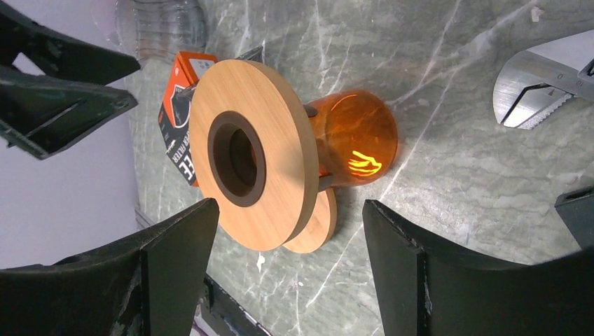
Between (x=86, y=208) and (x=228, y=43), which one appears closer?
(x=228, y=43)

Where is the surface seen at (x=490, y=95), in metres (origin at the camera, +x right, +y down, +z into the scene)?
(0.132, -0.050, 0.211)

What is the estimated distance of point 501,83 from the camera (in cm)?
19.4

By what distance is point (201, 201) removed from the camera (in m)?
0.13

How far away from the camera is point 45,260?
71.0 centimetres

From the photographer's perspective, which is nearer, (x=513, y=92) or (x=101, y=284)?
(x=101, y=284)

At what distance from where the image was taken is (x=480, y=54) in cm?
21.0

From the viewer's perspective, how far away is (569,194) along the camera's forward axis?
189 mm

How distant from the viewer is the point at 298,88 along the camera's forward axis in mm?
335

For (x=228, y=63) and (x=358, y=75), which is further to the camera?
(x=358, y=75)

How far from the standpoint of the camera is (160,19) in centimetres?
38.4

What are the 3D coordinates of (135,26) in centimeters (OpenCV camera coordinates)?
(-20.8, -17.5, 37.4)

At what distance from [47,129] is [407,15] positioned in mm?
299

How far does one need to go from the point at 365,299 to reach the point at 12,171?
2.422 feet

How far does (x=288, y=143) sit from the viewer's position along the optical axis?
0.510 feet

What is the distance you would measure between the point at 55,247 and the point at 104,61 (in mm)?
661

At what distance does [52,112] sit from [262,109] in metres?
0.18

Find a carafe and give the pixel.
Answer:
(356, 140)

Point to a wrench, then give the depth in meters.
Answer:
(539, 91), 0.180 meters
